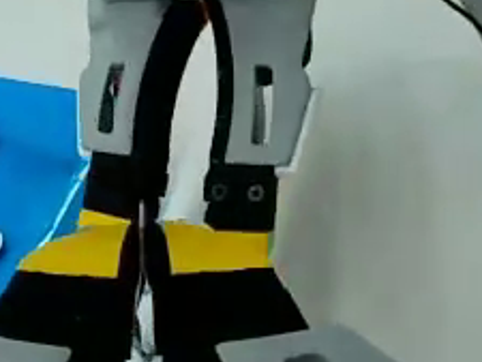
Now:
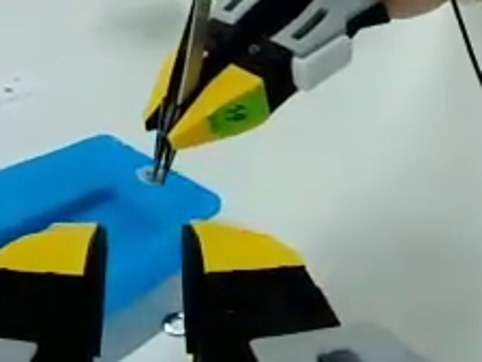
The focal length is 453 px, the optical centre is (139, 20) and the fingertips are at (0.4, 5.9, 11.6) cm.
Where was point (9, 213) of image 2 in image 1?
out of view
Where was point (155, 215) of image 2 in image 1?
[43, 145]
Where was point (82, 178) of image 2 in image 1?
out of view
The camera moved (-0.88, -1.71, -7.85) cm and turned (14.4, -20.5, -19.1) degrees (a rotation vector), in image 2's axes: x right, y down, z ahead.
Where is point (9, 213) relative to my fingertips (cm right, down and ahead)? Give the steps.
Match in image 1: out of view, so can't triangulate
Estimated depth ≈ 29.5 cm
Right of the camera ≈ -9.4 cm
Down from the camera ≈ 13.9 cm
From the fingertips = (right, down, depth) - fingertips = (-9.4, 13.9, 29.5) - (0.4, 5.9, 11.6) = (-9.8, 8.0, 17.9) cm
Between the fingers? no
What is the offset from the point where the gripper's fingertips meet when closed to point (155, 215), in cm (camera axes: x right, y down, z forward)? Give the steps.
Match in image 1: (43, 145)
Lens distortion: too large to triangulate
Estimated depth ≈ 31.9 cm
Right of the camera ≈ 1.2 cm
Down from the camera ≈ 14.7 cm
From the fingertips = (right, down, depth) - fingertips = (1.2, 14.7, 31.9) - (0.4, 5.9, 11.6) = (0.8, 8.8, 20.3) cm
Between the fingers? no
